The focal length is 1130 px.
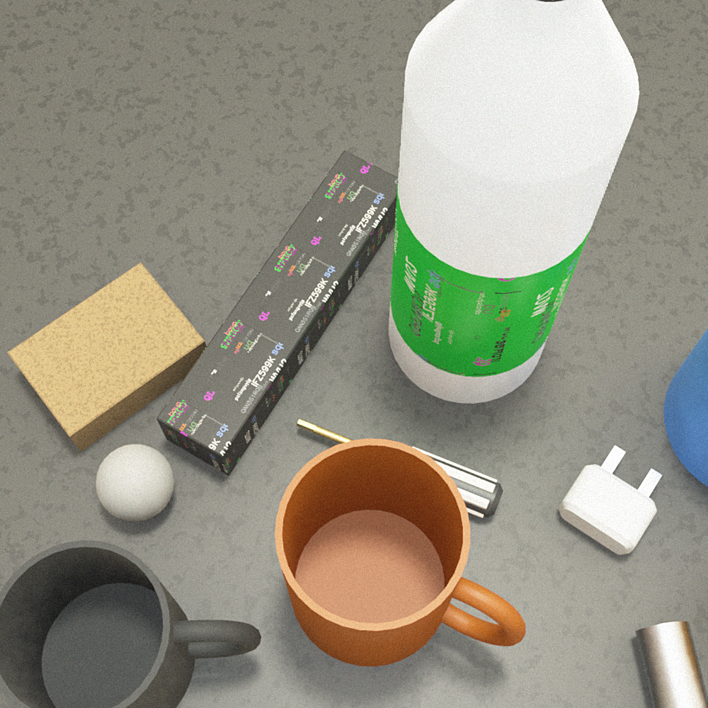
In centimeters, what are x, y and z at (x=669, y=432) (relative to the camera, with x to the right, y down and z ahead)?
(17.1, 4.3, 61.4)

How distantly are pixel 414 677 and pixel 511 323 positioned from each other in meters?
0.19

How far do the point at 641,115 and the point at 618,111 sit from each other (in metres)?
0.30

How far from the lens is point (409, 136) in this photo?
438 mm

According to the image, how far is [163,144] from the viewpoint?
690 millimetres

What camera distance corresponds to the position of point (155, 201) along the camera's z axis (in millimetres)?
674

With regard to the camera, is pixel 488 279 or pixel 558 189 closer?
pixel 558 189

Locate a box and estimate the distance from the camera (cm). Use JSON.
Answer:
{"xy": [110, 355], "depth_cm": 60.6}

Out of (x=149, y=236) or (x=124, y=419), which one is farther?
(x=149, y=236)

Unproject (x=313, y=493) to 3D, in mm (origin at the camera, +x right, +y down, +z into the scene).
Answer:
(-19, 65, 528)

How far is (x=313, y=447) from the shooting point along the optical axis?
61.6cm

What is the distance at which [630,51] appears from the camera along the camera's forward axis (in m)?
0.72

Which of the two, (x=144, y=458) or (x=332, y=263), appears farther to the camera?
(x=332, y=263)

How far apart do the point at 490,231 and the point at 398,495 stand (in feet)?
0.55

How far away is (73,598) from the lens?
57.8 centimetres

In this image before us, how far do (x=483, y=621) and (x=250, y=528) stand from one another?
13.3 cm

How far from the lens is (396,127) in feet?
2.28

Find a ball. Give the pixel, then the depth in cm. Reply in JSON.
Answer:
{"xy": [134, 482], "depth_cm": 56.8}

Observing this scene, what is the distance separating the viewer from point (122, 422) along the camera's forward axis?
0.62 metres
